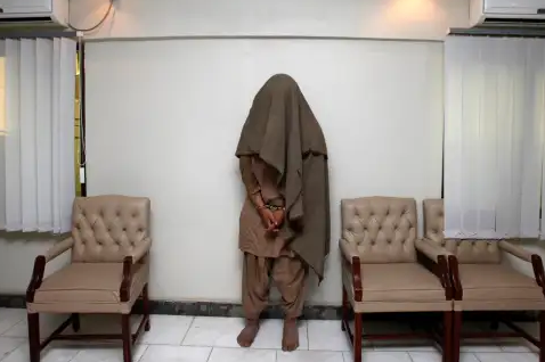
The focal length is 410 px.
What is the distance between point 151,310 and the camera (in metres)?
3.19

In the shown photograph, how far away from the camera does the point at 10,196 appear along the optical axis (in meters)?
3.06

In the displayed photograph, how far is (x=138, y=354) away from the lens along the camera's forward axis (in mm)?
2600

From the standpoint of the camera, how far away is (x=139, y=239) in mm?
2869

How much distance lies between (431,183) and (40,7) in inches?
119

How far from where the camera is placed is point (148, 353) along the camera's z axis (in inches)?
103

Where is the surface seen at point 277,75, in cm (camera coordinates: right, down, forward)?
(3, -70, 276)

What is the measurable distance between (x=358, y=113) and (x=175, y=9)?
5.03 ft

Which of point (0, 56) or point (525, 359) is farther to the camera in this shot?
point (0, 56)

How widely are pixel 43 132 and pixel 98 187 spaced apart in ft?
1.78

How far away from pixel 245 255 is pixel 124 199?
940 millimetres

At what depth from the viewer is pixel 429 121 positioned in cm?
304

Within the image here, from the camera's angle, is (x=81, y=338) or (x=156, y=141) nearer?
(x=81, y=338)

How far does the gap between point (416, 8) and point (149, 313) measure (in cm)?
301

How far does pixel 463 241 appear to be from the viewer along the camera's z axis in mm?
2915

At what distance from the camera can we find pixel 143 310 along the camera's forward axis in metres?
3.06

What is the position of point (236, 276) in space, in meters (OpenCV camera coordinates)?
(-0.27, 0.72, 3.16)

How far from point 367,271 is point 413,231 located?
1.65 feet

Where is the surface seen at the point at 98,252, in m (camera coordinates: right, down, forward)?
(-1.19, 0.49, 2.85)

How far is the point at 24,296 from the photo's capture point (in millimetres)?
3276

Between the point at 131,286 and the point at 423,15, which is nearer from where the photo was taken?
the point at 131,286
